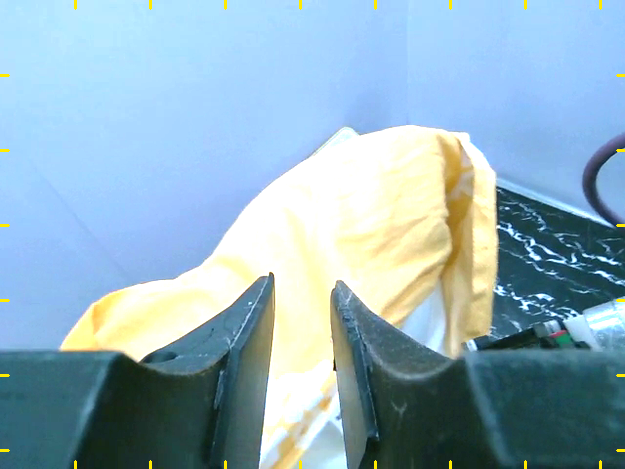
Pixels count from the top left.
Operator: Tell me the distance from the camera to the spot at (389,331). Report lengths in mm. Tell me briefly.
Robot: 91 millimeters from the camera.
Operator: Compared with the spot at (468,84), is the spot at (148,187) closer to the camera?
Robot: yes
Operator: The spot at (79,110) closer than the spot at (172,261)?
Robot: yes
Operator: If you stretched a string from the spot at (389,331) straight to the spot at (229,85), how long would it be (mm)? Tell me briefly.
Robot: Roughly 637 millimeters in a straight line.
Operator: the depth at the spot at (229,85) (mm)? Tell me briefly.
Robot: I'd say 645 millimeters.
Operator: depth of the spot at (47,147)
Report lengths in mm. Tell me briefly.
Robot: Somewhere near 506 millimeters.
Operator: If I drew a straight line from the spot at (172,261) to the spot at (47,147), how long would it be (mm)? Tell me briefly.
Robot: Estimated: 291 millimeters.
